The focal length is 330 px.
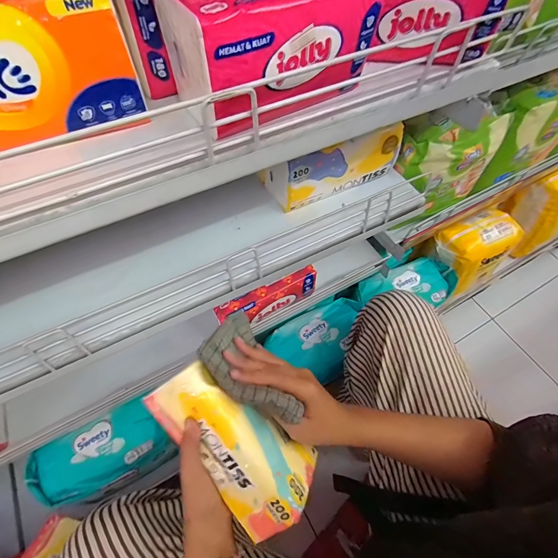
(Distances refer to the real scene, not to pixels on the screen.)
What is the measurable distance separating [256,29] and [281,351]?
0.544 metres

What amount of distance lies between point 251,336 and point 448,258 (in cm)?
56.2

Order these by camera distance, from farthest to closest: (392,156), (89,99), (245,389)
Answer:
(392,156) > (245,389) > (89,99)

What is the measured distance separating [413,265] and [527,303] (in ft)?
2.673

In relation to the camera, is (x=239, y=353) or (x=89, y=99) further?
(x=239, y=353)

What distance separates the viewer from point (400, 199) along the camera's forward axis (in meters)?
0.567

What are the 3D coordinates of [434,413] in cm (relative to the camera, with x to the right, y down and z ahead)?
(21.3, 18.4, 44.9)

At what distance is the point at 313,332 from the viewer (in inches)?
25.90

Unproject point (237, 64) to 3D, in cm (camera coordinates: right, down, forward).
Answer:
(-2.9, -14.9, 22.8)

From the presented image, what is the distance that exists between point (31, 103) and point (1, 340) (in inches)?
15.01

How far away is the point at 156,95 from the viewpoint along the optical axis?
30.2cm

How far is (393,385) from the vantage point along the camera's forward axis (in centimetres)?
47.8

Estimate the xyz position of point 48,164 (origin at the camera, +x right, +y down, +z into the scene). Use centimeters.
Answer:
(-18.7, -9.3, 26.6)

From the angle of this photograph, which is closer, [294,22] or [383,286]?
[294,22]

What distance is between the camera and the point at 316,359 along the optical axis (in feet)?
2.167

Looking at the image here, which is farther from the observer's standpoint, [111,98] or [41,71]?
[111,98]

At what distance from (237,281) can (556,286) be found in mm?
1312

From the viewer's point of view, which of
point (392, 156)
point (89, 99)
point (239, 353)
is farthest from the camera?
point (392, 156)

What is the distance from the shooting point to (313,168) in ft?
1.454

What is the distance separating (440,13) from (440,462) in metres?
0.469

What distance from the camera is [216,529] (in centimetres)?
33.6

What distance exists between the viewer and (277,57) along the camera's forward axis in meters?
0.240

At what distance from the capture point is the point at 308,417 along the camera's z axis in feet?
1.145
